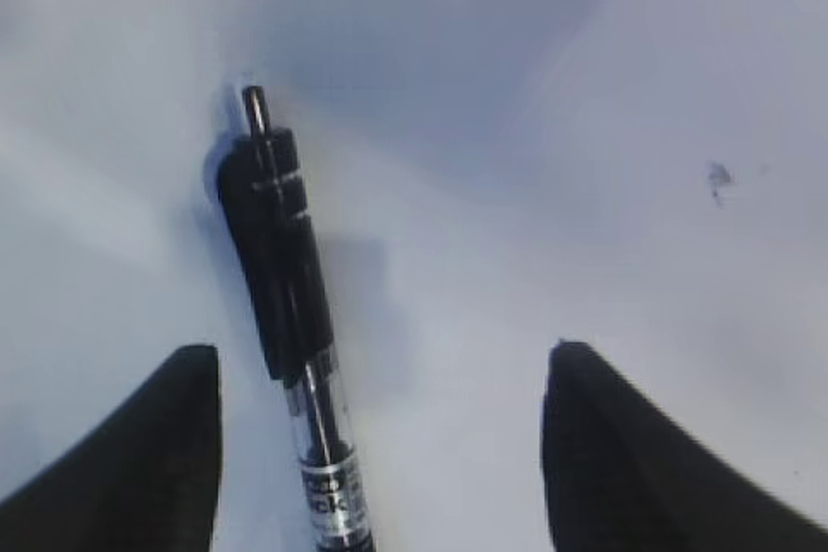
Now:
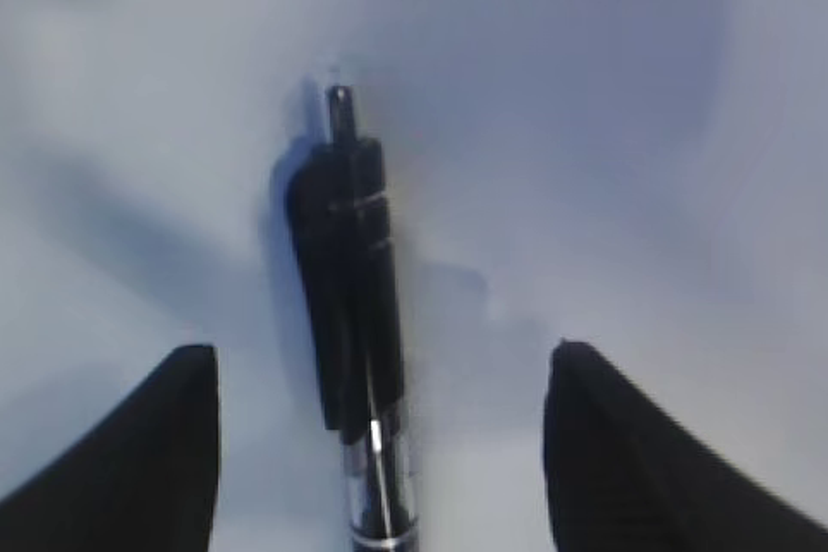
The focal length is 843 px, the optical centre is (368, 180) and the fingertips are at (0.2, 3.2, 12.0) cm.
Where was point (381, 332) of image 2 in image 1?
[307, 289]
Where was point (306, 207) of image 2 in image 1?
[233, 189]
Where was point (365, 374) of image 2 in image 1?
[295, 327]
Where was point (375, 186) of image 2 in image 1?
[290, 166]
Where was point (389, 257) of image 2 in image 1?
[308, 225]
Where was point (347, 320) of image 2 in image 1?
[277, 281]
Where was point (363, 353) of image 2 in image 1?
[292, 310]
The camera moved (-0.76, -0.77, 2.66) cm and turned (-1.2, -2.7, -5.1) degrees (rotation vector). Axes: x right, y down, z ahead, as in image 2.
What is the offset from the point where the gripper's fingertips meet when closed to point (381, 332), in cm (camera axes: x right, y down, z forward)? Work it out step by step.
Match in image 1: (307, 289)
Lens distortion: small
Without the rotation = (307, 289) rotated by (1.2, 2.7, 5.1) degrees = (338, 267)
Shift in y = 267 − 332 = -65 px
Pixels from centre = 267 − 180 = 87 px
Depth = (focal length × move down − pixels from centre × move ahead) ÷ shift = (843 × (-0.77) − 87 × 2.66) ÷ (-65) = (-649.11 − 231.42) ÷ (-65) = -880.53 ÷ (-65) = 13.5 cm
Right of the camera = (x − centre x) × depth ÷ focal length = (381 − 368) × 13.5 ÷ 843 = 0.2 cm
Down from the camera = (y − centre y) × depth ÷ focal length = (332 − 180) × 13.5 ÷ 843 = 2.4 cm
Offset = (right, down, depth) − fingertips = (0.2, 2.4, 13.5) − (0.2, 3.2, 12.0) = (0.0, -0.8, 1.5) cm
Would closing now pinch that exact spot? no
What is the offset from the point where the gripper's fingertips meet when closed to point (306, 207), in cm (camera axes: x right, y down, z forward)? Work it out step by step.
Match in image 1: (233, 189)
Lens distortion: small
Without the rotation = (233, 189) rotated by (1.2, 2.7, 5.1) degrees = (274, 161)
Shift in y = 161 − 207 = -46 px
Pixels from centre = 161 − 180 = -19 px
Depth = (focal length × move down − pixels from centre × move ahead) ÷ shift = (843 × (-0.77) − (-19) × 2.66) ÷ (-46) = (-649.11 − (-50.54)) ÷ (-46) = -598.57 ÷ (-46) = 13.0 cm
Right of the camera = (x − centre x) × depth ÷ focal length = (306 − 368) × 13.0 ÷ 843 = -1.0 cm
Down from the camera = (y − centre y) × depth ÷ focal length = (207 − 180) × 13.0 ÷ 843 = 0.4 cm
Offset = (right, down, depth) − fingertips = (-1.0, 0.4, 13.0) − (0.2, 3.2, 12.0) = (-1.2, -2.8, 1.0) cm
Would closing now pinch that exact spot? no
